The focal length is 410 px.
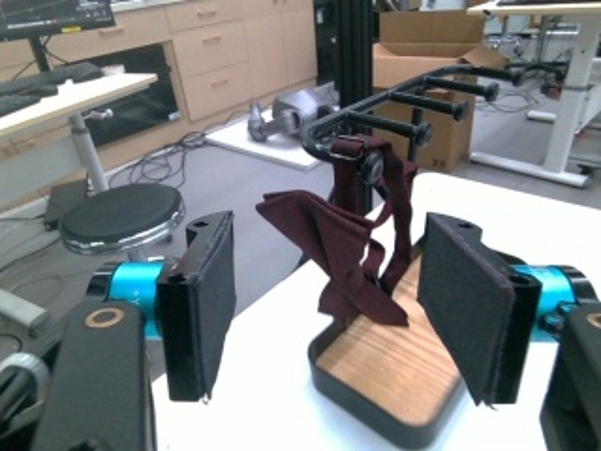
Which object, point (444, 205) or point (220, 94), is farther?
point (220, 94)

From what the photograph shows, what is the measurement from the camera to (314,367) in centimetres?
28.3

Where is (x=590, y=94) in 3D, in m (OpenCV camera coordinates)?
(1.157, -0.521, 1.647)

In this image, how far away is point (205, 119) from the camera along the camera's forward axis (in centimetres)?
277.3

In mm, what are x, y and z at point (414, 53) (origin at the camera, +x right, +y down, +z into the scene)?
(556, -843, 2010)

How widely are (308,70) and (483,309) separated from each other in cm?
354.4

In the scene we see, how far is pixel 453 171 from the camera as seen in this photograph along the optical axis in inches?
79.10

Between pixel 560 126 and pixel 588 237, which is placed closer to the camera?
pixel 588 237

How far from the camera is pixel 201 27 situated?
254.0 centimetres

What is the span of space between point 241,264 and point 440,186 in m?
1.06

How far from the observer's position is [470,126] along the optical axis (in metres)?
2.01

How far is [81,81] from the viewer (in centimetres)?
140.4

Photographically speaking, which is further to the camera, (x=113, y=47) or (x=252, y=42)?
(x=252, y=42)

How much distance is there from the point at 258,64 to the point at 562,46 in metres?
2.66

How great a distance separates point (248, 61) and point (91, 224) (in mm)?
2245

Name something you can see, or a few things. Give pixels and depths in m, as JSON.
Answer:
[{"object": "tray", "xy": [389, 367], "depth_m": 0.301}, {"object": "cloth", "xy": [342, 245], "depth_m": 0.182}]

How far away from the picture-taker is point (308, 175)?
2.10 metres

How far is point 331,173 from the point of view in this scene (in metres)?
2.10
